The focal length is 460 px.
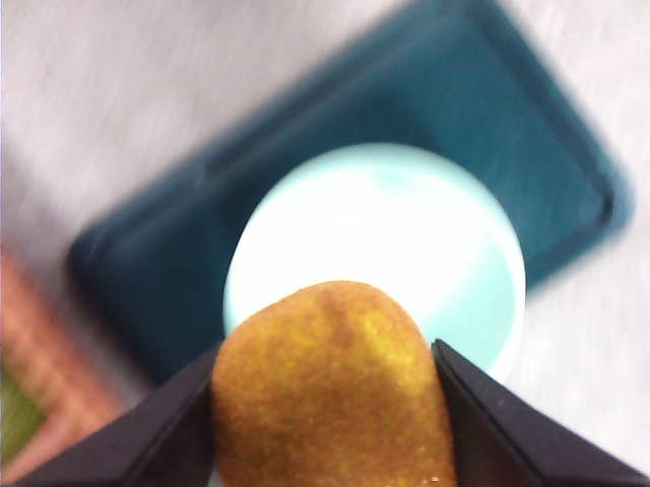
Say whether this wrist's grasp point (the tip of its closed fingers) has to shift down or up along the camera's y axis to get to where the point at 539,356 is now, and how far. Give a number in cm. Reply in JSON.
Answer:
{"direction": "down", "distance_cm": 3.1}

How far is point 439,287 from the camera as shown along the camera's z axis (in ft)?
0.722

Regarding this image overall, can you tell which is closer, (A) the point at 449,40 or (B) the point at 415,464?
(B) the point at 415,464

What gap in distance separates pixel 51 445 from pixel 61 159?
150 millimetres

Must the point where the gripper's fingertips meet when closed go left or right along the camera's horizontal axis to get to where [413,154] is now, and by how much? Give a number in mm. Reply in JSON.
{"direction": "right", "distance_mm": 42}

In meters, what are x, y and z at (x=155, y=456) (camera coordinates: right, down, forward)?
(-0.030, 0.037, 0.080)

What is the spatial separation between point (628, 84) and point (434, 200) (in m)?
0.133

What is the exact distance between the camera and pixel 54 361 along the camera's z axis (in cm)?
19.1

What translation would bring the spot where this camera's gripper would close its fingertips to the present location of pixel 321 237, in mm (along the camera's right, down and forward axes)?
(-6, -33, 94)

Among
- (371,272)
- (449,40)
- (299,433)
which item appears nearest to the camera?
(299,433)

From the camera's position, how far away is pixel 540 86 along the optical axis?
0.243 meters

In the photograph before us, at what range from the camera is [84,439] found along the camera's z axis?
3.13 inches

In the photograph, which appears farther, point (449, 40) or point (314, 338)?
point (449, 40)

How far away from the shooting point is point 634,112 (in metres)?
0.247

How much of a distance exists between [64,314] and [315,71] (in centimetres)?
18.6

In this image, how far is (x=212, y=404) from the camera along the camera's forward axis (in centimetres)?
10.2

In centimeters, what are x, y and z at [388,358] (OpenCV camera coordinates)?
(1.2, 2.4, 9.7)

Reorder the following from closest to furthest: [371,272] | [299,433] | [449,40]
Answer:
[299,433] < [371,272] < [449,40]

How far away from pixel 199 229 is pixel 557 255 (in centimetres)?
19.1

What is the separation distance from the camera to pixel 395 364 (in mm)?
97

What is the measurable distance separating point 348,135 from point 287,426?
0.181 meters

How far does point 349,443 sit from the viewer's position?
0.094 meters

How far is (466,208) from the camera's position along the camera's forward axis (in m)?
0.210

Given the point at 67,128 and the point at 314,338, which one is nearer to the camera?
the point at 314,338

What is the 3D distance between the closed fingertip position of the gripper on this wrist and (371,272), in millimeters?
103

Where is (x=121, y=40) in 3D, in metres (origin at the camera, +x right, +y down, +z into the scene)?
(-0.114, -0.110, 0.250)

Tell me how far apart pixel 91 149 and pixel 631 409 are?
0.325 m
